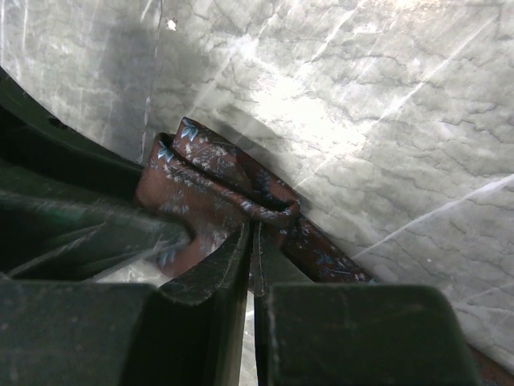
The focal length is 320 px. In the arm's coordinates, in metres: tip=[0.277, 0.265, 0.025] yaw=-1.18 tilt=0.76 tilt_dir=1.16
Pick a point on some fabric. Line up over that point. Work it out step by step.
Fabric: pixel (201, 180)
Spot straight below the gripper: (267, 220)
Gap right in the image ≈ -0.017 m
Gap up in the image ≈ 0.025 m
Image right, in the arm's axes = (cos(yaw), sin(yaw)) = (cos(-1.18), sin(-1.18)) = (0.381, -0.925)
Image up, in the arm's axes = (-sin(yaw), cos(yaw)) = (0.925, 0.381)
Move = gap right × image right + gap up × image up = -0.017 × (0.381, -0.925) + 0.025 × (0.925, 0.381) = (0.017, 0.025) m
New position = tip + move = (0.277, 0.265) + (0.017, 0.025) = (0.294, 0.290) m
Length of the move = √(0.017² + 0.025²) = 0.030 m
Already lined up (within 0.02 m)? 0.030 ≥ 0.02, so no
